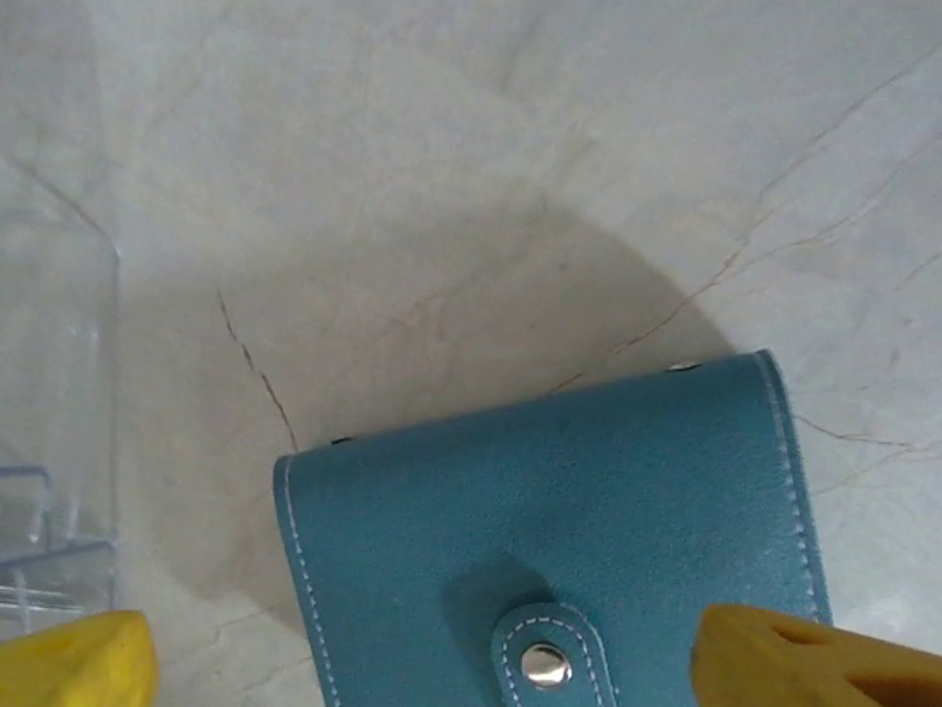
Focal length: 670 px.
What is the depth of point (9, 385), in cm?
18.3
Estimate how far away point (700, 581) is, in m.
0.12
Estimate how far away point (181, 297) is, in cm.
16.7
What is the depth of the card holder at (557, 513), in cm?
13.3
